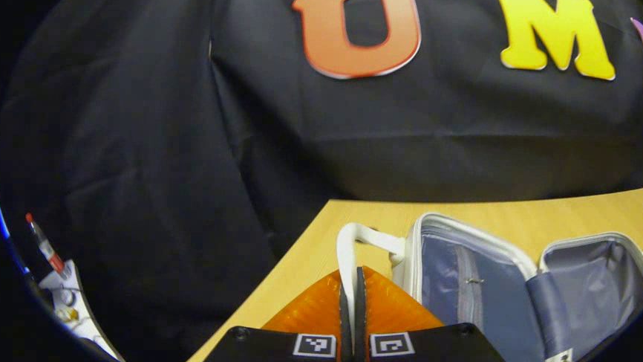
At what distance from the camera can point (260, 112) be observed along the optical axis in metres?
0.570

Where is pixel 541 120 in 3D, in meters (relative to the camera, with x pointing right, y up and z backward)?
(0.447, 0.137, -0.316)

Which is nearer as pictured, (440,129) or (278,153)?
(440,129)

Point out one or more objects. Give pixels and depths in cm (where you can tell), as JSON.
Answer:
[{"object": "table", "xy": [550, 214], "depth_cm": 32.4}, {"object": "suitcase", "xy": [512, 292]}]

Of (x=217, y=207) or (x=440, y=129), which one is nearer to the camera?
(x=440, y=129)

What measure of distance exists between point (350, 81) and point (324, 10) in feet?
0.718

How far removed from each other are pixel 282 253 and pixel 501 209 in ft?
2.041

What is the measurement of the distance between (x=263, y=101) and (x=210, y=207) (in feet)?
1.094

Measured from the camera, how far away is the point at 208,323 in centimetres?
57.4

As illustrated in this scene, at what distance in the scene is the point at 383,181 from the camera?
0.531 m

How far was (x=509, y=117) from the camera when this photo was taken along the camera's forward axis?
0.351 m

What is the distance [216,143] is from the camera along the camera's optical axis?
57.4cm

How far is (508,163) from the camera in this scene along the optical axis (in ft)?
1.285

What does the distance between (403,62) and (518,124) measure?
0.930 feet

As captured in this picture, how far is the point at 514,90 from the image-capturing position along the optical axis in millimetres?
321

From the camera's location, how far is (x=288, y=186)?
63.7cm

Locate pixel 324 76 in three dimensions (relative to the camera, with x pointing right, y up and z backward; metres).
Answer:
(0.001, 0.262, -0.480)
